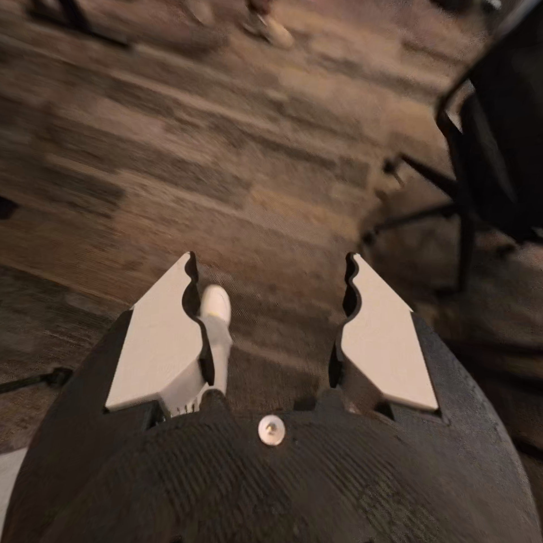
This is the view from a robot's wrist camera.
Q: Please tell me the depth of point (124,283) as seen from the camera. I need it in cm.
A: Close to 89.9 centimeters.
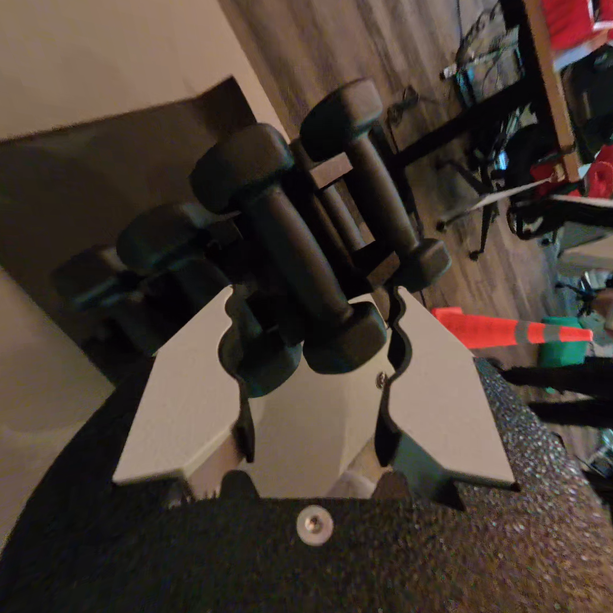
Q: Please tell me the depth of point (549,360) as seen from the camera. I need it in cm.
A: Close to 247.0 centimeters.
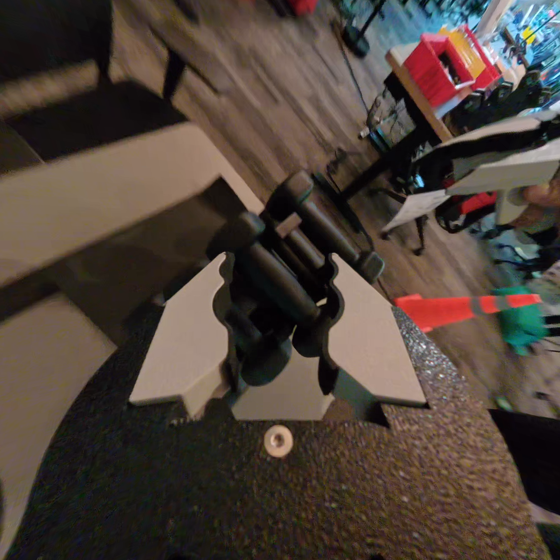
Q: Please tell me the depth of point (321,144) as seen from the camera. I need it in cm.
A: Close to 190.8 centimeters.
